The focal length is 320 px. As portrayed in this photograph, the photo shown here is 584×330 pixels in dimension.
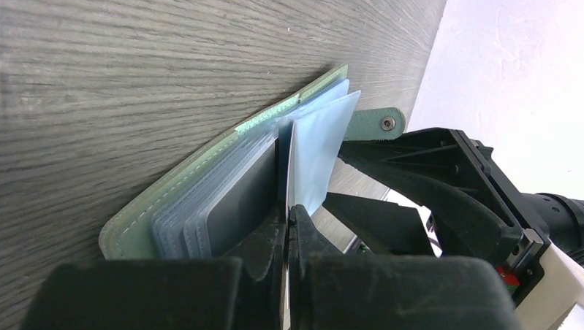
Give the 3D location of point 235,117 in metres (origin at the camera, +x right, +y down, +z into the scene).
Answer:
(-0.021, -0.017, 0.117)

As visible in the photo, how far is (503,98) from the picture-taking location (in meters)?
0.607

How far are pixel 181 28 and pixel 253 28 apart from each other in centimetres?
3.4

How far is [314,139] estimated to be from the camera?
0.566 feet

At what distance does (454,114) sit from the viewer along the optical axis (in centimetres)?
64.9

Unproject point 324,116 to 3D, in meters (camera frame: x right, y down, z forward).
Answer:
(0.017, -0.026, 0.169)

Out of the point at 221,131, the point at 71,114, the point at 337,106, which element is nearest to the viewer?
the point at 71,114

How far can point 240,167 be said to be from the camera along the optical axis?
11.4cm

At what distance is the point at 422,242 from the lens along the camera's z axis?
21.6cm

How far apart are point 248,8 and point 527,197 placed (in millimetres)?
187

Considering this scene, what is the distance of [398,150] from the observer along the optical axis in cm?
21.0

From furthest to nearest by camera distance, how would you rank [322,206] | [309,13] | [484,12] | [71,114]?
[484,12] → [322,206] → [309,13] → [71,114]

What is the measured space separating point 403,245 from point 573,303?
0.096m

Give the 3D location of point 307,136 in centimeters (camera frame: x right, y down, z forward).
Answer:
(0.8, -1.5, 16.2)

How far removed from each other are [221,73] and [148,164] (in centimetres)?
3.8

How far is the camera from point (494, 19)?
0.585 metres

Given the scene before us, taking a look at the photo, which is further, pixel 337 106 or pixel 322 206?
pixel 322 206

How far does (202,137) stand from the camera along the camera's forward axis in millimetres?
105

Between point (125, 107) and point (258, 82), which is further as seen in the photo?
point (258, 82)

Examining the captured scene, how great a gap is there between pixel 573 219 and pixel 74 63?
0.235m

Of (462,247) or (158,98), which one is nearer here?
(158,98)

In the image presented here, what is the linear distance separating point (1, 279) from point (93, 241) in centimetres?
1.9

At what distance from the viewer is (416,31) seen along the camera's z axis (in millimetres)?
410
